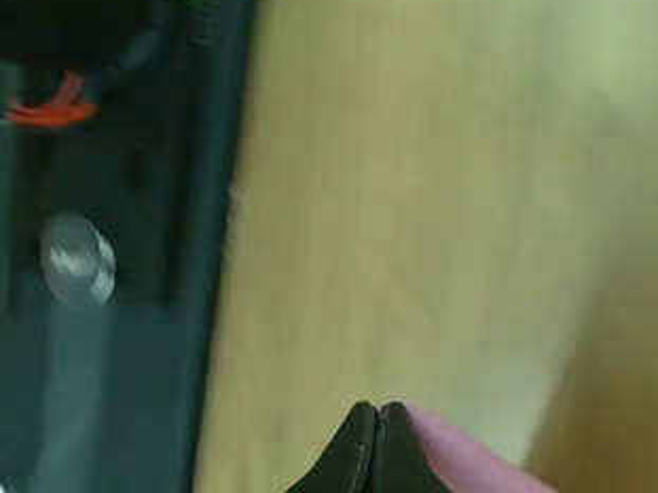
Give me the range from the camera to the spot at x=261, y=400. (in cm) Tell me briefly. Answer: That's 26 centimetres.
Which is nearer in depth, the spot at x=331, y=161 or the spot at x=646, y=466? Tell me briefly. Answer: Going with the spot at x=646, y=466.
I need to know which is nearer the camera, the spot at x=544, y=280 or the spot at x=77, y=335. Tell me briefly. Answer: Looks like the spot at x=544, y=280.
